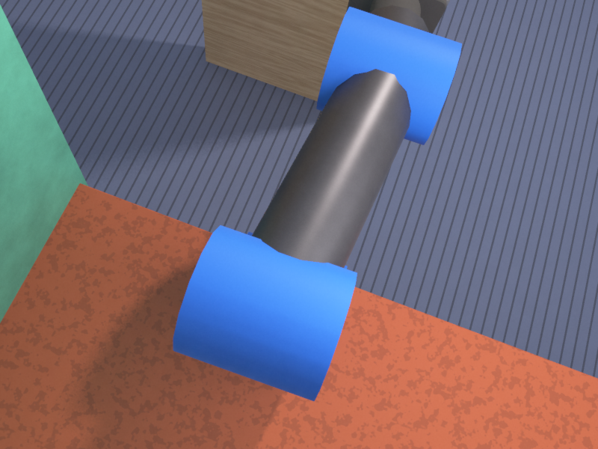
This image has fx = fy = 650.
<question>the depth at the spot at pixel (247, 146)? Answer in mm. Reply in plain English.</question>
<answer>Around 1653 mm.</answer>
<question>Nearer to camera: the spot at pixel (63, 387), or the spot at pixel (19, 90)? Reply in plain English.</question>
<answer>The spot at pixel (19, 90) sits closer.</answer>
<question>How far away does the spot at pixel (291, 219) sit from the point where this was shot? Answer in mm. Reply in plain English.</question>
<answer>About 519 mm.</answer>
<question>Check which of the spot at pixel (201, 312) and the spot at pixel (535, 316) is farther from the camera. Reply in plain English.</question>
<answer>The farther one is the spot at pixel (535, 316).</answer>
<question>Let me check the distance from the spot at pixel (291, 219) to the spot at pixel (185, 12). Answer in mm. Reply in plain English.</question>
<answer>Looks like 1438 mm.</answer>
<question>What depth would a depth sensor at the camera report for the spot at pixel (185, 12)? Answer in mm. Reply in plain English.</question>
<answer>The camera is 1796 mm from the spot at pixel (185, 12).</answer>
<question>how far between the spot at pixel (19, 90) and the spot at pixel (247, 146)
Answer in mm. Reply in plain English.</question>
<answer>Best guess: 1016 mm.</answer>
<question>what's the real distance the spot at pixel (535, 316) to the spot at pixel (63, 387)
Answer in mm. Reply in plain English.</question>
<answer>I'd say 1144 mm.</answer>
